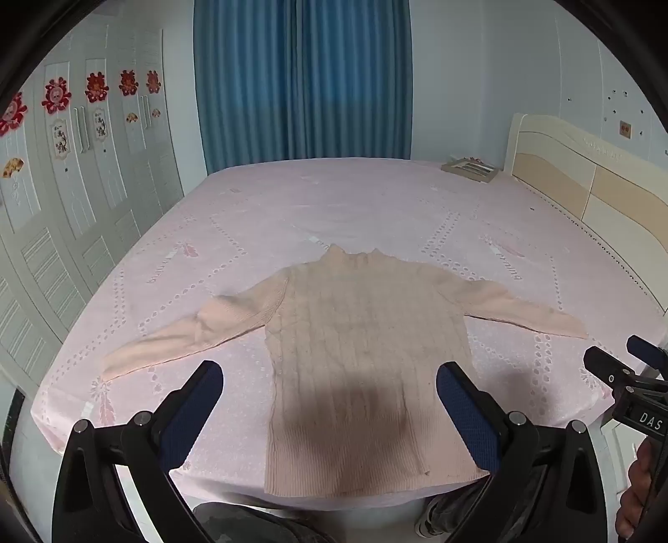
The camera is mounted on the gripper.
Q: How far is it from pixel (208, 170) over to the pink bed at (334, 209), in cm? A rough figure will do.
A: 179cm
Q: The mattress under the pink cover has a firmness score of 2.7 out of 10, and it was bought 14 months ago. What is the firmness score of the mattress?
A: The mattress has a firmness score of 2.7 out of 10.
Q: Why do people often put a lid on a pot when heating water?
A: A lid keeps heat in, so the water boils faster.
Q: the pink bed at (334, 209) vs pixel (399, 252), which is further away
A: The pink bed at (334, 209)
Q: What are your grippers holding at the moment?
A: Your grippers look empty, with their jaws open above the bed's edge.
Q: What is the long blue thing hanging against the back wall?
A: It is a curtain.
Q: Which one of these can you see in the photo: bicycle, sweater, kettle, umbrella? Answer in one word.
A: Sweater
